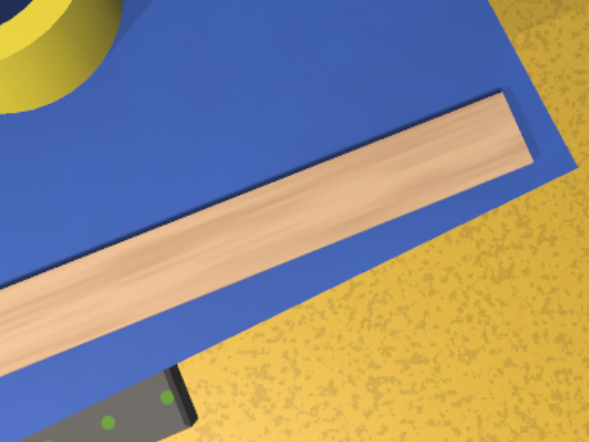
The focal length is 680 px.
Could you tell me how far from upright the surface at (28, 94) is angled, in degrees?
Approximately 0°
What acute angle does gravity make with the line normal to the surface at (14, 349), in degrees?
Approximately 0°
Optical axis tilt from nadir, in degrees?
Approximately 9°
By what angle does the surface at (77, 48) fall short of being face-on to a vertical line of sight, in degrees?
Approximately 90°
